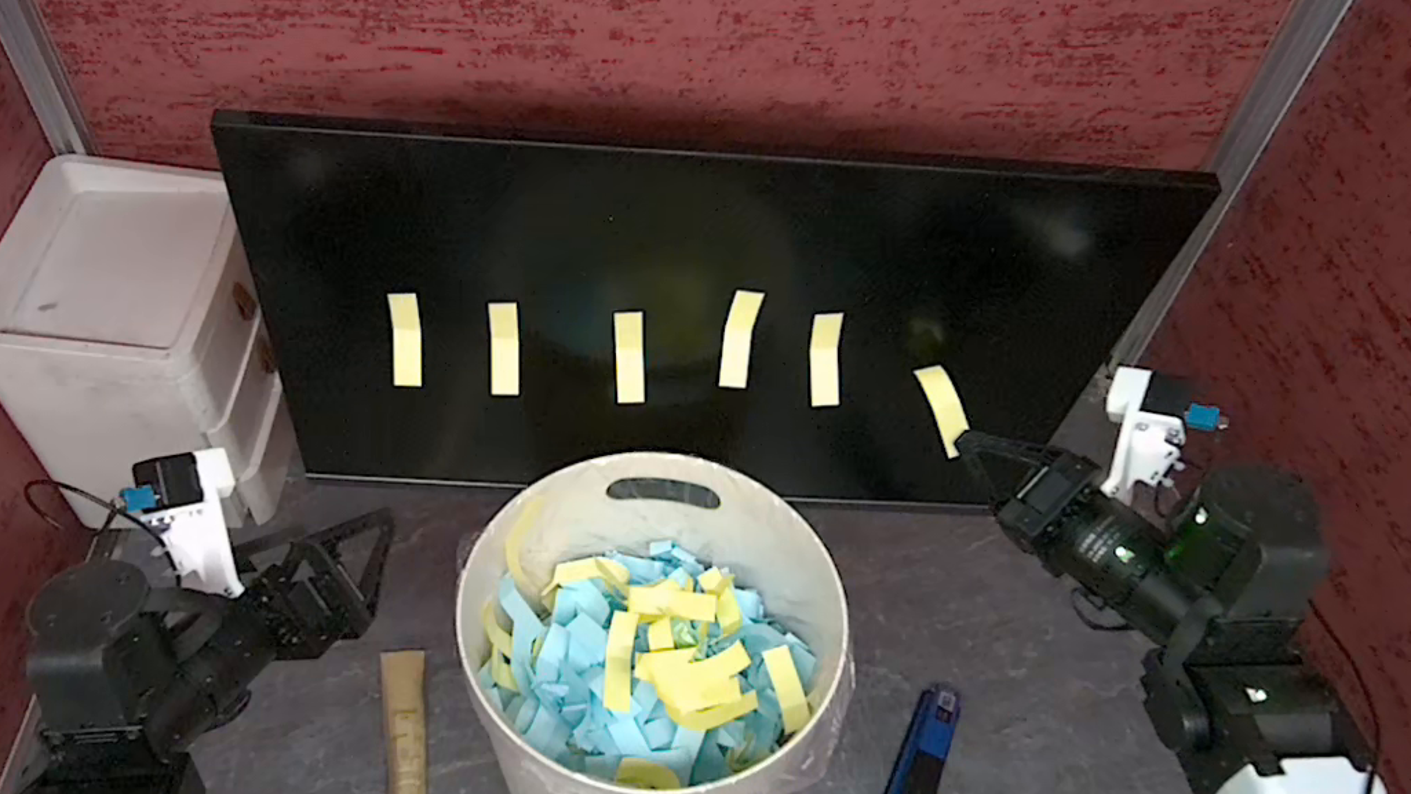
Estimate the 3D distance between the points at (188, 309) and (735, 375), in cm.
52.4
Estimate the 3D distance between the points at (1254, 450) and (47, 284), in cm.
121.8
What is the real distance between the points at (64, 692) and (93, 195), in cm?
72.3
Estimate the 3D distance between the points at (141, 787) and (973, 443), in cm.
56.1
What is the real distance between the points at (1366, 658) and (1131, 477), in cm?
43.3
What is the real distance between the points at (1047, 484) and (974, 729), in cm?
36.9
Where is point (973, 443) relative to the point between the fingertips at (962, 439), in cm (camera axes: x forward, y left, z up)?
-0.9, -0.5, -0.3
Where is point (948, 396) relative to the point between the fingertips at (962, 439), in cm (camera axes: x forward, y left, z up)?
1.4, 0.5, 3.1
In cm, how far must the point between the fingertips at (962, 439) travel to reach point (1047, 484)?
7.7
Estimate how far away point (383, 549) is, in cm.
64.4
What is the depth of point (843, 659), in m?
0.65
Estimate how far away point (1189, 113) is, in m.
1.02
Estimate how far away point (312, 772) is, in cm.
89.6
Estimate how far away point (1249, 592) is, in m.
0.52
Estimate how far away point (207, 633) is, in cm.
56.1
